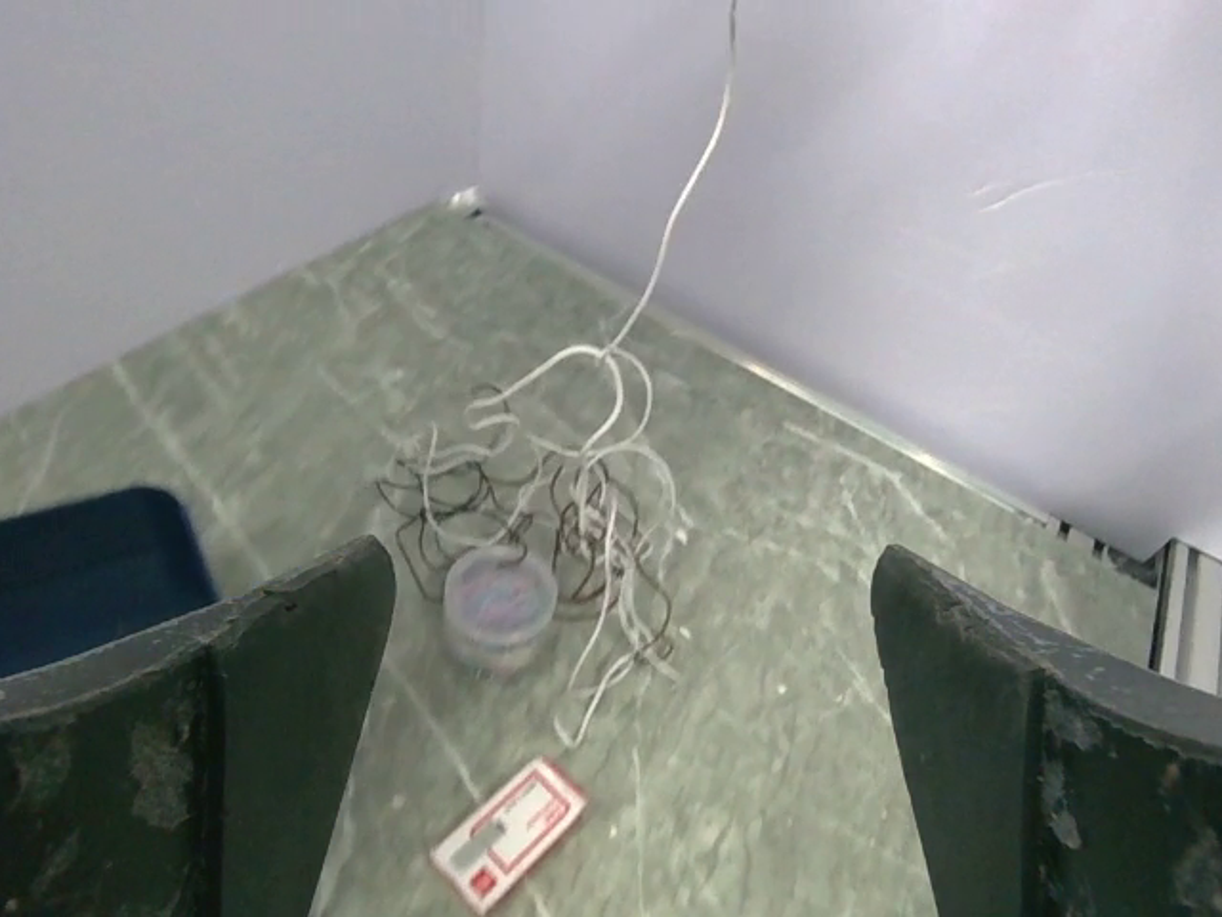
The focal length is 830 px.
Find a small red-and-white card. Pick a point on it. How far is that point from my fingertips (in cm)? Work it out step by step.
Where the fingertips would meet: at (628, 560), depth ≈ 14.9 cm
Small red-and-white card: at (487, 854), depth ≈ 38.2 cm
Forward = object depth − fingertip depth = 38.2 − 14.9 = 23.3 cm
Right of the fingertips ≈ -7.5 cm
Down from the fingertips ≈ 16.5 cm
Distance = √(forward² + right² + down²) = √(23.3² + (-7.5)² + 16.5²) = 29.5 cm
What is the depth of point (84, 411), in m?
0.523
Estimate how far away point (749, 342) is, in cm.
75.9
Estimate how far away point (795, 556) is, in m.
0.569
